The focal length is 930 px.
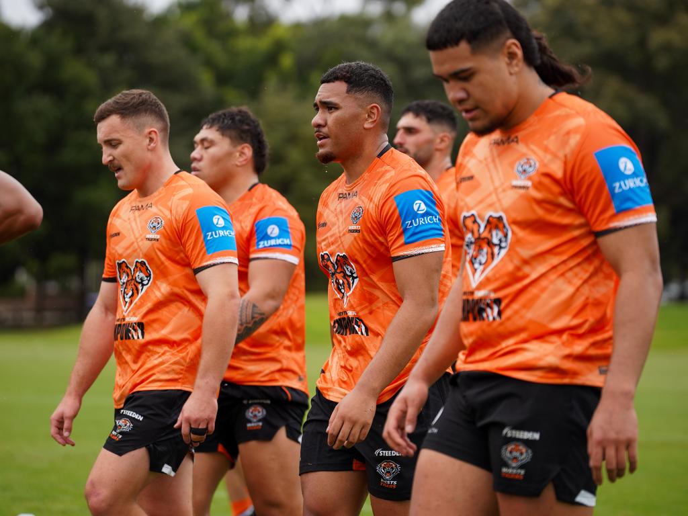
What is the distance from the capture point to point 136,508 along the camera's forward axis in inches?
198

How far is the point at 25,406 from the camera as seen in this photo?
16391 millimetres

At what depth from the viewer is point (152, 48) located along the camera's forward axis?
148 feet

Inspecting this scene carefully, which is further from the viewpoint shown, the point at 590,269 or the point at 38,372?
the point at 38,372

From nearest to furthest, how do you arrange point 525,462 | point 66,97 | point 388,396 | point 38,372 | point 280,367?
point 525,462 → point 388,396 → point 280,367 → point 38,372 → point 66,97

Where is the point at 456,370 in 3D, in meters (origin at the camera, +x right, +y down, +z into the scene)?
(0.47, 0.47, 3.90)

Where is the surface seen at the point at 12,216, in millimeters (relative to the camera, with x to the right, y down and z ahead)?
(-1330, -166, 3727)

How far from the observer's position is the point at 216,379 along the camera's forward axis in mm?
5008

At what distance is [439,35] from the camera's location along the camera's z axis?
3.66 m

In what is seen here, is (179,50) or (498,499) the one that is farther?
(179,50)

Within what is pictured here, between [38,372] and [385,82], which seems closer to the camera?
[385,82]

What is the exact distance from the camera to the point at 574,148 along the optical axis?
351 centimetres

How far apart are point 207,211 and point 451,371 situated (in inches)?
67.6

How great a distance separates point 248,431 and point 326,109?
7.77ft

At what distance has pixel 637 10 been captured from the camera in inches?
1757

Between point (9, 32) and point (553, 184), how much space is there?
40569 mm

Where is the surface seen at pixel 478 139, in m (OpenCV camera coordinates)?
(0.58, -0.51, 3.99)

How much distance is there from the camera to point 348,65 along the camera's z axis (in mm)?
5242

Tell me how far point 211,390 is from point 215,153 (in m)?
2.66

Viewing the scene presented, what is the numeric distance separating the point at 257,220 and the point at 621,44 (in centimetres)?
4123

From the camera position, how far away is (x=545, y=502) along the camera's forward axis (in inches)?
135

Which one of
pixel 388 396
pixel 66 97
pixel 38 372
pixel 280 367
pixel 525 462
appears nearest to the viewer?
pixel 525 462

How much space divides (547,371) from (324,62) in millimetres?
55303
